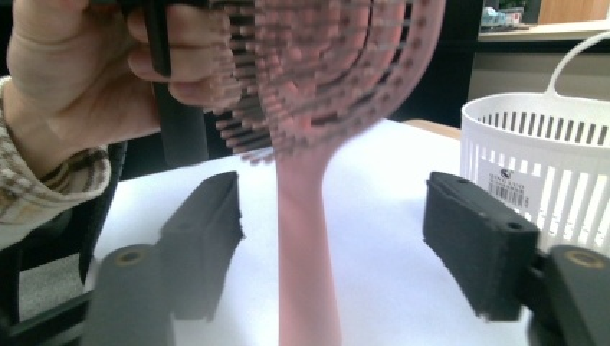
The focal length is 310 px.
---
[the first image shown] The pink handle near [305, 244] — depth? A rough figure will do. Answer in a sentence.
The estimated depth of the pink handle near [305, 244] from the camera is 120 millimeters.

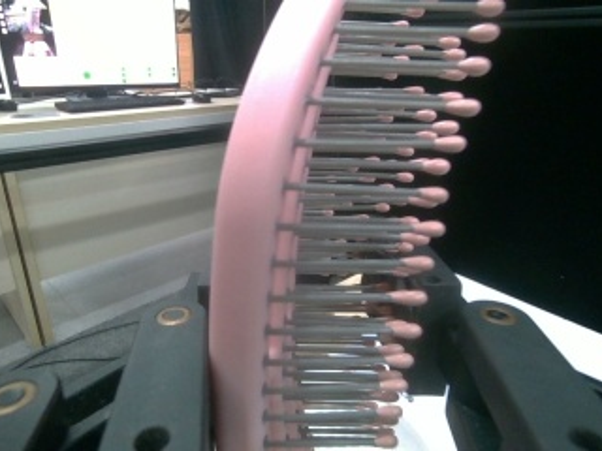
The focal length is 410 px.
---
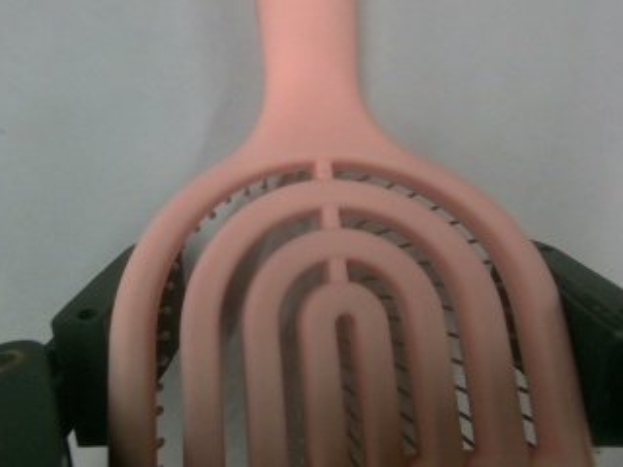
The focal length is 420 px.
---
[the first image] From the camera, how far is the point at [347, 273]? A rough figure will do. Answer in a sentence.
Seen from the camera, the point at [347, 273] lies at a depth of 252 millimeters.

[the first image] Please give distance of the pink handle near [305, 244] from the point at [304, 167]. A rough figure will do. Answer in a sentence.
distance from the pink handle near [305, 244] to the point at [304, 167] is roughly 30 millimeters

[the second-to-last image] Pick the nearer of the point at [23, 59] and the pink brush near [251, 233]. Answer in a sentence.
Depth-wise, of the point at [23, 59] and the pink brush near [251, 233], the nearer is the pink brush near [251, 233].

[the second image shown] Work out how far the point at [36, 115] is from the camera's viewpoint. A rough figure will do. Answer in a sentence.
The point at [36, 115] appears at a camera distance of 1132 millimeters.

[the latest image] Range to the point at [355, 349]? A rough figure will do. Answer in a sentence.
Looking through the camera, the point at [355, 349] is about 65 millimeters away.

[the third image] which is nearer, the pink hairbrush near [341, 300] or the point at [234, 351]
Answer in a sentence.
Comparing the pink hairbrush near [341, 300] and the point at [234, 351], the smaller distance from the camera belongs to the pink hairbrush near [341, 300].

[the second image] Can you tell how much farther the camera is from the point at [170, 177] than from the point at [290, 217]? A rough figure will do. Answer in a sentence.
The depth of the point at [170, 177] exceeds that of the point at [290, 217] by 1389 millimeters.

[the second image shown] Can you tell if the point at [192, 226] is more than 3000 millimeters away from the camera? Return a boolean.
false

